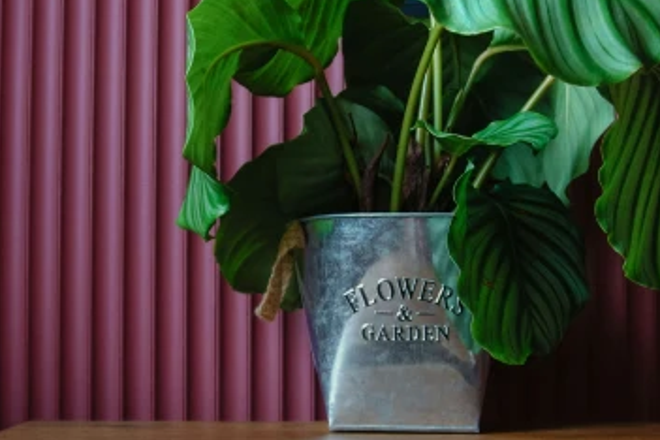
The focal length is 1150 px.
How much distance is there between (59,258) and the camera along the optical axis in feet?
3.79

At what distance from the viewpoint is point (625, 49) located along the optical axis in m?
0.69

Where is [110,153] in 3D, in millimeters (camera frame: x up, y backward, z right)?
(67, -1162, -221)

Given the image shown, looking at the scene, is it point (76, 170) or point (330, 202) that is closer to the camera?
point (330, 202)

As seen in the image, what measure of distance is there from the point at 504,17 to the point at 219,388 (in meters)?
0.58

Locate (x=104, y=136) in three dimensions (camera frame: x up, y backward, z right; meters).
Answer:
(0.08, -1.16, -0.23)

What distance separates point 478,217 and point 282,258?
186mm

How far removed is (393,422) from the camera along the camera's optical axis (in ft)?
2.97

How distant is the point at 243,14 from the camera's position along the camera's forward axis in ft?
2.87

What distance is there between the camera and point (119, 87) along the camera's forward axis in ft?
3.82

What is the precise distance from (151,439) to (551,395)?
1.42ft

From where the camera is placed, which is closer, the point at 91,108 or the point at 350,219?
the point at 350,219

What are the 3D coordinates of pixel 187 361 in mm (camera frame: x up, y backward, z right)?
(-142, -1146, -143)

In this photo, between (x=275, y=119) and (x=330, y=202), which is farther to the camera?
(x=275, y=119)

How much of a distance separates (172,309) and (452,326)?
1.20 feet

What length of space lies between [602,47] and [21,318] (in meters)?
0.69

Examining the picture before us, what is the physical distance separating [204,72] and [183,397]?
39 centimetres

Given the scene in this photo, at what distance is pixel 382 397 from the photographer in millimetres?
904

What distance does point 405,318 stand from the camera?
2.93 feet

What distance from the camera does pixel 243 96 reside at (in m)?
1.17

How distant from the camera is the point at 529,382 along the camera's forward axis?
3.74 ft
